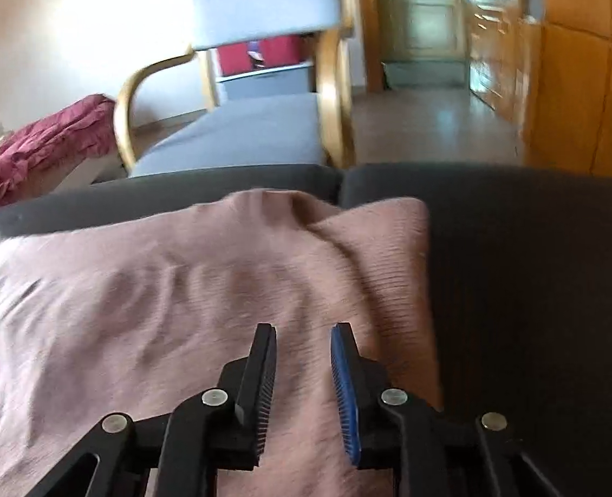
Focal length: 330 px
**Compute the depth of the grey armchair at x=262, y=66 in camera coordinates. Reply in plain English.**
Around 181.0 centimeters.

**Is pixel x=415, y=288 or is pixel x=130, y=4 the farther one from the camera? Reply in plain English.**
Pixel x=130, y=4.

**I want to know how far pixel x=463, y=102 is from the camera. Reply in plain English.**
It's about 204.0 centimeters away.

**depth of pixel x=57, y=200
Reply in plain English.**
Somewhere near 40.0 centimeters.

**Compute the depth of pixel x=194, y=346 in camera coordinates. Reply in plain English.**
Close to 15.8 centimeters.

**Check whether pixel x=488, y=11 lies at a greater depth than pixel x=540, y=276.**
yes

